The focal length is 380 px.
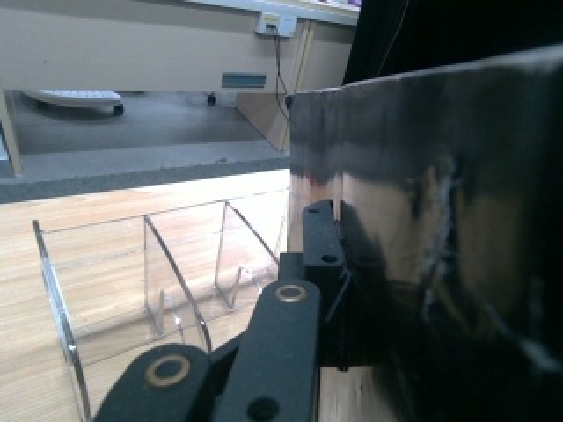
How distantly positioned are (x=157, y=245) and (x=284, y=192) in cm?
14.9

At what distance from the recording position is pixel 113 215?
516mm

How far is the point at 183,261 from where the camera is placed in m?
0.473

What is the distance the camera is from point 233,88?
1.718m

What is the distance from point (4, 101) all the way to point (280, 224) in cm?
133.6

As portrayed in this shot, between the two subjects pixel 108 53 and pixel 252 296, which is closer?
pixel 252 296

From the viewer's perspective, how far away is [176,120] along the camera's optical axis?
6.865 feet

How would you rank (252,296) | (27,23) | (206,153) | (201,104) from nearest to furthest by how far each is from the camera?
(252,296)
(27,23)
(206,153)
(201,104)

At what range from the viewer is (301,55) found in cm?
177.3

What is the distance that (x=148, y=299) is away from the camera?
1.351ft

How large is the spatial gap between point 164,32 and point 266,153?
0.752 metres

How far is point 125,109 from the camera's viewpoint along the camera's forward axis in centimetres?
206.3

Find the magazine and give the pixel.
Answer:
(493, 245)

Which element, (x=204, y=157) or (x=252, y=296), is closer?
(x=252, y=296)

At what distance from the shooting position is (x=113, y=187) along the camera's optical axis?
1.528 m

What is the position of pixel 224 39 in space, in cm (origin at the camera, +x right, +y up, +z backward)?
(-23.2, 69.8, -156.5)

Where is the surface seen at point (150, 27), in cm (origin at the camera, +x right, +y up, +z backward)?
(-47.6, 66.9, -141.1)

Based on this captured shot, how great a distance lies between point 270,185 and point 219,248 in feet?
0.845
